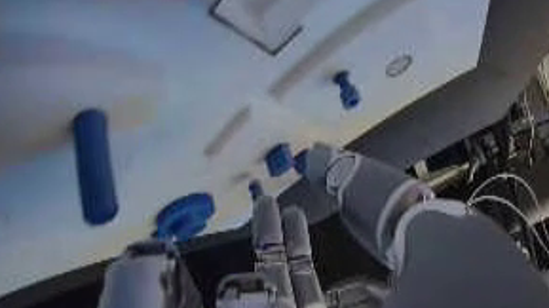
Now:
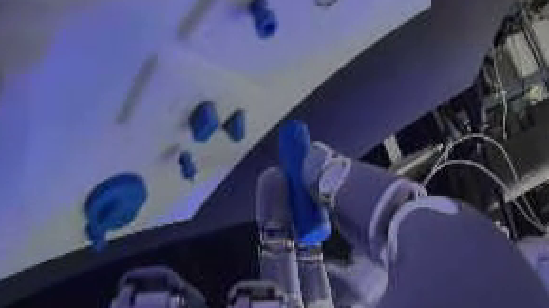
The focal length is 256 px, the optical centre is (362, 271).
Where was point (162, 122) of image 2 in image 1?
[240, 156]
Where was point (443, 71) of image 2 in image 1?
[478, 110]
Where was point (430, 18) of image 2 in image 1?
[474, 75]
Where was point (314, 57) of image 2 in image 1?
[374, 109]
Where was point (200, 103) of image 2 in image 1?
[277, 144]
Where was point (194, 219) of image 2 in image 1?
[243, 228]
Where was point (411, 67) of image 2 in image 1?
[451, 109]
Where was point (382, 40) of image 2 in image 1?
[431, 93]
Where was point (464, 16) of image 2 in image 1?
[503, 70]
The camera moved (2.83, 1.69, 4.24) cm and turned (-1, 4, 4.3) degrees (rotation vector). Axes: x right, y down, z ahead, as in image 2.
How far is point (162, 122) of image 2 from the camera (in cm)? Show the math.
Match in image 1: (240, 156)
Lens distortion: too large to triangulate
Depth ~ 14.6 cm
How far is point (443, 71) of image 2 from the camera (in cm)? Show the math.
Match in image 1: (478, 110)
Lens distortion: too large to triangulate
Depth ~ 39.1 cm
